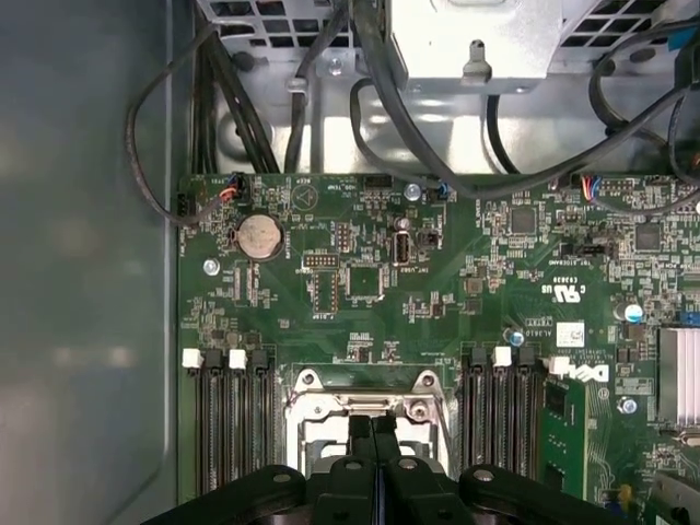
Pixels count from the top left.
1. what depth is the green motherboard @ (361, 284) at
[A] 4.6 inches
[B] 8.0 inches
[B] 8.0 inches
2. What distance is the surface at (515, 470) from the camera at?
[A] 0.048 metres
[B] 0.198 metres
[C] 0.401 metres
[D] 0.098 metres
[B] 0.198 metres
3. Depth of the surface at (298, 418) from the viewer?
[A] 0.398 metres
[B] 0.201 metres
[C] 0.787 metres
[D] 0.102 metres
[B] 0.201 metres
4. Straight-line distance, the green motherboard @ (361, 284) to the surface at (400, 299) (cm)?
2.0 centimetres
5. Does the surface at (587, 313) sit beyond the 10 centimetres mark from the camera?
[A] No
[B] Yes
[B] Yes
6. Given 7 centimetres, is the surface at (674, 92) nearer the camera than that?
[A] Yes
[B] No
[B] No
